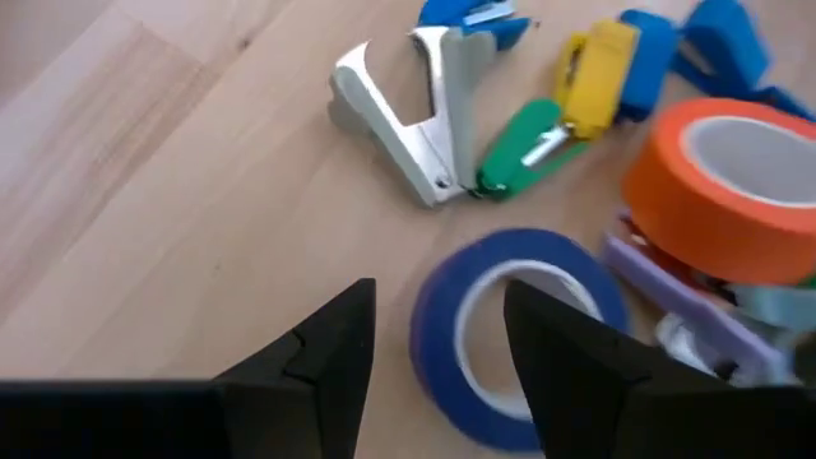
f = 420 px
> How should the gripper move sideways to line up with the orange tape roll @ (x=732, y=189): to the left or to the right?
right
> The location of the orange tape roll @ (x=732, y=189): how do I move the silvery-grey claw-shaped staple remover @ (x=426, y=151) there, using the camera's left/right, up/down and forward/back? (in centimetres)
8.4 cm right, 1.4 cm down, 1.8 cm back
